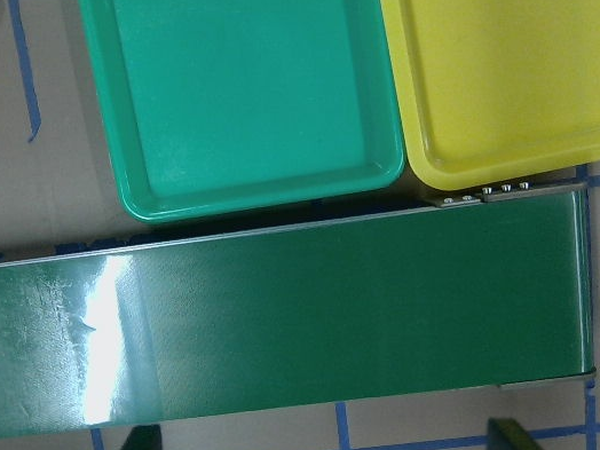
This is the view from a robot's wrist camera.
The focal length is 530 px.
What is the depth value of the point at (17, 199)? roughly 48.8 cm
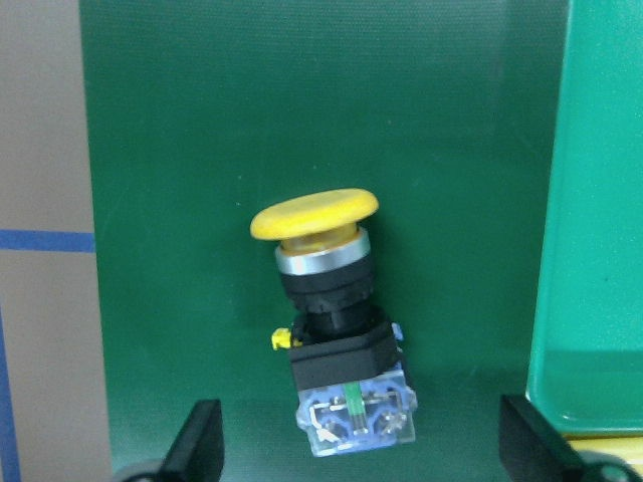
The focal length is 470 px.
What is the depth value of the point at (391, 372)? roughly 14.3 cm
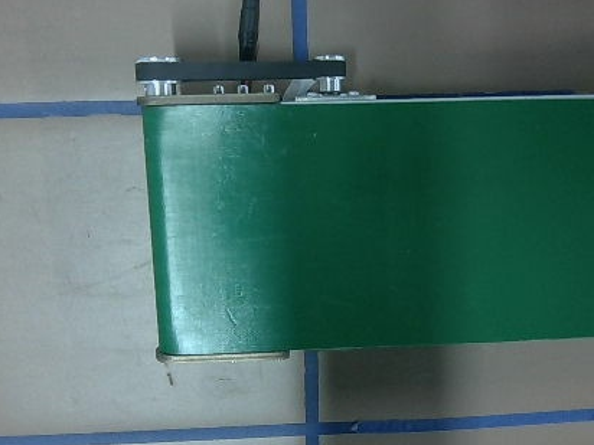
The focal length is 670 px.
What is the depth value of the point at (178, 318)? roughly 40.2 cm
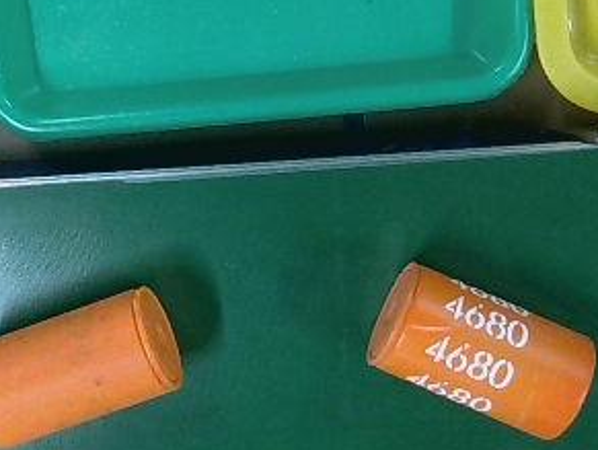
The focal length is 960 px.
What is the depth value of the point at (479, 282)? roughly 40.9 cm
